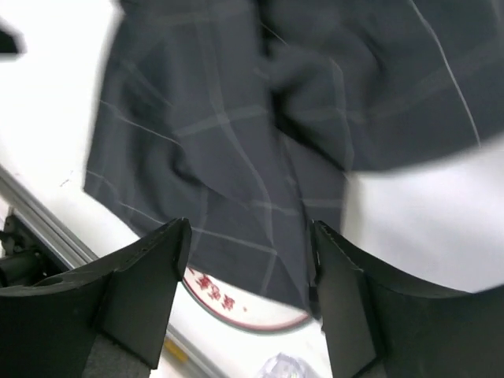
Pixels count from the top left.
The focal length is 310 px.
[request] Exercise: find the lateral displacement from the fingertips to the cloth at pixel (240, 108). Answer in inches. Tell me briefly.
[reply] 0.4 inches left.
[request] Tool tip moves 4 inches along its heading. Still short of the cloth at pixel (240, 108) afterwards? (yes/no)
[reply] yes
